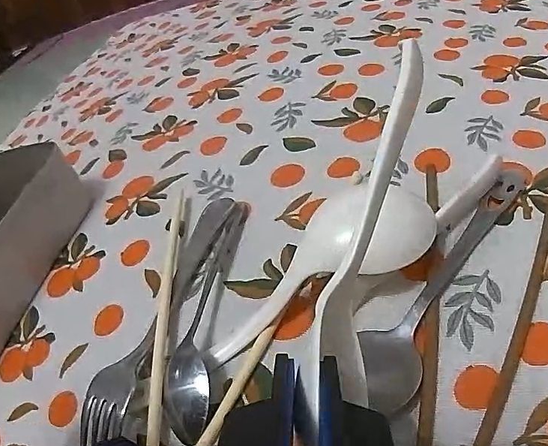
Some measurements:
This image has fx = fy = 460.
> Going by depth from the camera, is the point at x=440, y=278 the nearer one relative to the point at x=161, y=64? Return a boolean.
True
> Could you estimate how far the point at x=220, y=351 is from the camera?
0.207 m
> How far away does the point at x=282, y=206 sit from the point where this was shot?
0.265 m
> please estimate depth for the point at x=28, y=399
0.222 m
